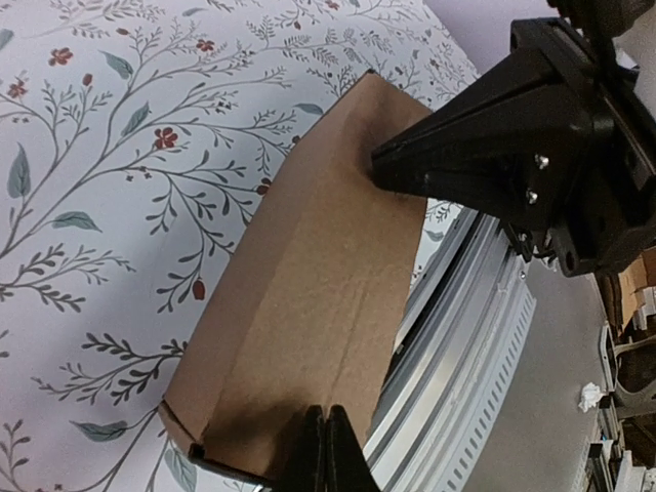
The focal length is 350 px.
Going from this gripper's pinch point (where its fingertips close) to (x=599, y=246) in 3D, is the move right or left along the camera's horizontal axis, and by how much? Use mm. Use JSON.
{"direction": "right", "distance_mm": 100}

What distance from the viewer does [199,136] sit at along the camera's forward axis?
199 mm

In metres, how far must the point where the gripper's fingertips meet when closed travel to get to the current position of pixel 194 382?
0.051

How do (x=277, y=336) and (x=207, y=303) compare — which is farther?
(x=207, y=303)

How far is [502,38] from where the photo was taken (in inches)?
18.47

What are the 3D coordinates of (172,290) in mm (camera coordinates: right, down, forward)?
(-79, 26, 168)

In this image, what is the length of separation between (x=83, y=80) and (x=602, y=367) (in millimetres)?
877

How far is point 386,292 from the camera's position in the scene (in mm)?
123

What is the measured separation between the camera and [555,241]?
0.130m

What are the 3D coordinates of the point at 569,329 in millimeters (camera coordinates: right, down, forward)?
(379, 137, 440)

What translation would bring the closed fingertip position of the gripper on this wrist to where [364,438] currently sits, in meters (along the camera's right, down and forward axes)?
(0.013, 0.012, 0.009)

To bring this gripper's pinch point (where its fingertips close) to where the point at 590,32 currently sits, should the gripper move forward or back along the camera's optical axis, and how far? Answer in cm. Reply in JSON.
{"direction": "back", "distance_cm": 2.0}

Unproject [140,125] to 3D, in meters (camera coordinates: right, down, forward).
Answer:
(-0.108, -0.068, 0.179)

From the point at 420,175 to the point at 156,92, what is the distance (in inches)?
6.66

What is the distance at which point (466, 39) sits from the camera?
49.8 cm

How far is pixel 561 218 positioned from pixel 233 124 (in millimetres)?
194

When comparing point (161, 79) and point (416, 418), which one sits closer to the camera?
point (161, 79)

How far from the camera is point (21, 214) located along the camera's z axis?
13.0 centimetres

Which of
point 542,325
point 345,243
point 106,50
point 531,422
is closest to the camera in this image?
point 345,243

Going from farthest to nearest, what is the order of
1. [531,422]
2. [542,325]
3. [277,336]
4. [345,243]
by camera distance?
[542,325] → [531,422] → [345,243] → [277,336]

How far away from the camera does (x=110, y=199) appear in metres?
0.160

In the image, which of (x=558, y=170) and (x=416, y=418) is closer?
(x=558, y=170)

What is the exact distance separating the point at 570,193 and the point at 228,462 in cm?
14.6

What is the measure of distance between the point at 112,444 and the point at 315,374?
11.9 cm

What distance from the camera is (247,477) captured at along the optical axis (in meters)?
0.080

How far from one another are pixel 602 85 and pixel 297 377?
0.468 feet

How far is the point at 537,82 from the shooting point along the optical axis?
0.096m
